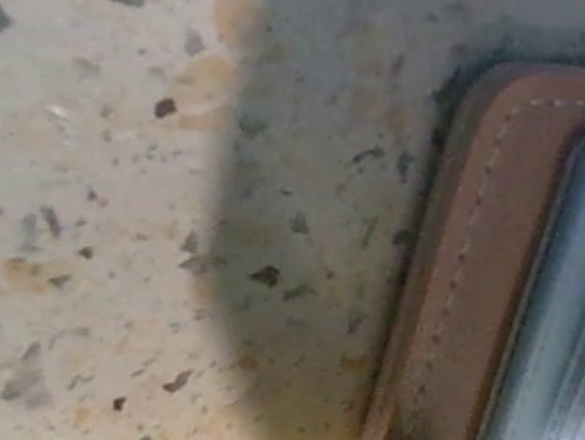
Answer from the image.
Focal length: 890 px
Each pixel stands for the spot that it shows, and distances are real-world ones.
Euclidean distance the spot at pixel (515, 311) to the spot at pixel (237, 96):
0.04 m.
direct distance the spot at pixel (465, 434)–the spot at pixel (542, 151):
0.03 m.
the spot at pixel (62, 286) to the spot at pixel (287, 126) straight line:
0.02 m.
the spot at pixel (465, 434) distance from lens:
0.09 m.
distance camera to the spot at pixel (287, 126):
0.07 m.
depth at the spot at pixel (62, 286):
0.07 m.
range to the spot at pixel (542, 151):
0.08 m.
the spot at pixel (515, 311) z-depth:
0.09 m.
